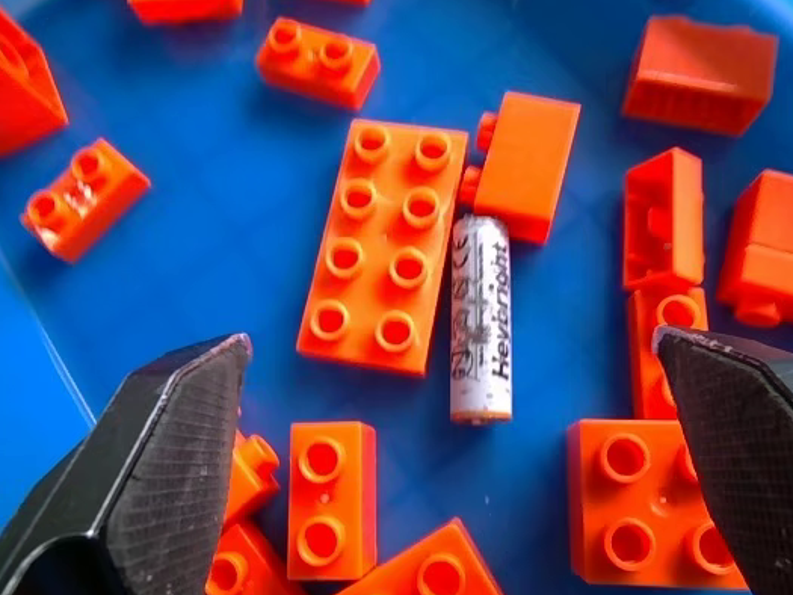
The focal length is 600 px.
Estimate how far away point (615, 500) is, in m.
0.11
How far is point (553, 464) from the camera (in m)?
0.13
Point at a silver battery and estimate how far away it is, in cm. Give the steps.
Position in the image: (479, 237)
Opposite edges: (481, 216), (481, 423)
Span in the image = 423 - 216 = 207 px
True span ≈ 4.8 cm
Depth = focal length * true span / span in the image = 600 * 4.8 / 207 = 13.9 cm
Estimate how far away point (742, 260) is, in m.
0.13
